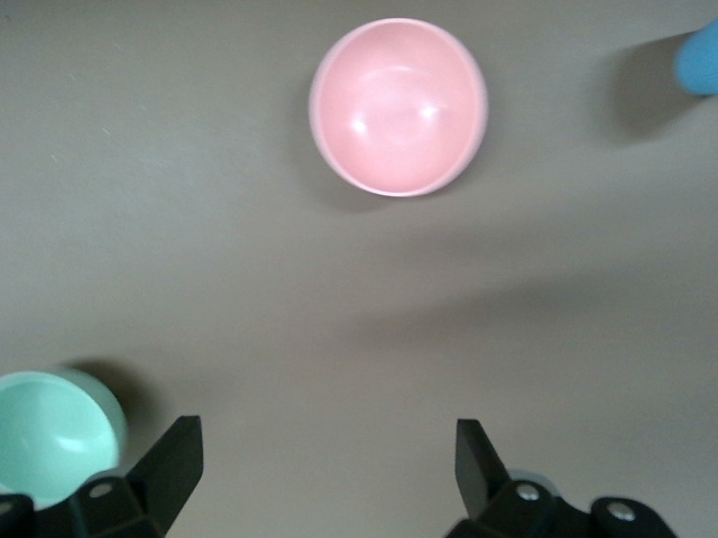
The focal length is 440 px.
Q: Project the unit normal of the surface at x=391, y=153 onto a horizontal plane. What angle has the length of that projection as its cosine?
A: approx. 71°
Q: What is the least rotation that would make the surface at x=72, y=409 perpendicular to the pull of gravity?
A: approx. 9°
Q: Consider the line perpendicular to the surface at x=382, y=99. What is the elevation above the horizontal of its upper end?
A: approx. 78°
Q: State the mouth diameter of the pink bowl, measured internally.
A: approx. 13 cm
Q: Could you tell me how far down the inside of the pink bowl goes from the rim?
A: approx. 4 cm
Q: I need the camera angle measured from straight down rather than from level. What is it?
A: approx. 11°
